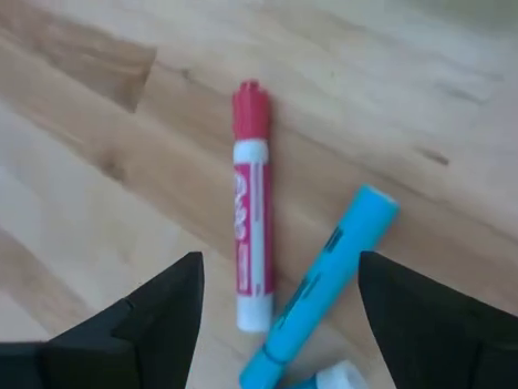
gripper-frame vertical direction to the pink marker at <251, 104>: up
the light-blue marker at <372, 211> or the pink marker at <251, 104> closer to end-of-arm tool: the light-blue marker
